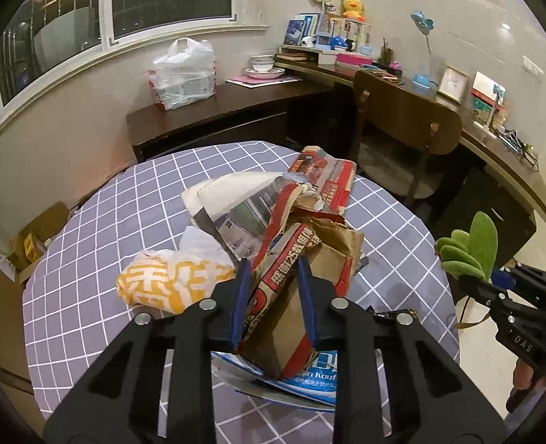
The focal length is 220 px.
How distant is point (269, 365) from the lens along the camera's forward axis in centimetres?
9.6

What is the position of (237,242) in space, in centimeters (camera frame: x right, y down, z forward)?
(-2.7, 1.5, 16.3)

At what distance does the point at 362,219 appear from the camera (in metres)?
0.259

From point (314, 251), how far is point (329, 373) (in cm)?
9.3

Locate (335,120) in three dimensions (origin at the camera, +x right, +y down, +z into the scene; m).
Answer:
(0.328, -0.526, 1.011)

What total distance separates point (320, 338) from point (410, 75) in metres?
1.622

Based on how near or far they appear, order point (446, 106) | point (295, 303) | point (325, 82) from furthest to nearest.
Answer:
point (325, 82), point (446, 106), point (295, 303)

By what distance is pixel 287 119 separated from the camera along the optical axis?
796 millimetres

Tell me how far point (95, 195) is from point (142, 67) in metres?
0.750

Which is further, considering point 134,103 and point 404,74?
point 404,74

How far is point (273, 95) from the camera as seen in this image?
75.9cm

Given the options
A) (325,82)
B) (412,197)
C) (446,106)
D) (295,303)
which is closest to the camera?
(295,303)

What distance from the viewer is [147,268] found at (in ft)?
0.519

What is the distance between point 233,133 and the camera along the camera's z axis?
68.6 centimetres

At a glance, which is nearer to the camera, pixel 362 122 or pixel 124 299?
pixel 124 299

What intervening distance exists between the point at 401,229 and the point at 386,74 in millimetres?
998

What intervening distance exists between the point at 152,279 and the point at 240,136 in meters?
0.663

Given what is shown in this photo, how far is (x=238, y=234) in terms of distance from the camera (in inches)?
6.43

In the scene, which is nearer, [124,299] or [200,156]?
[124,299]

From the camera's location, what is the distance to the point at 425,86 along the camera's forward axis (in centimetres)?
87.0

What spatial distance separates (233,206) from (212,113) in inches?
24.20

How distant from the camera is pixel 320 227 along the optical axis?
5.39 inches

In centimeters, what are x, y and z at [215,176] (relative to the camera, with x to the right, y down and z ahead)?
(-8.5, -6.8, 31.0)
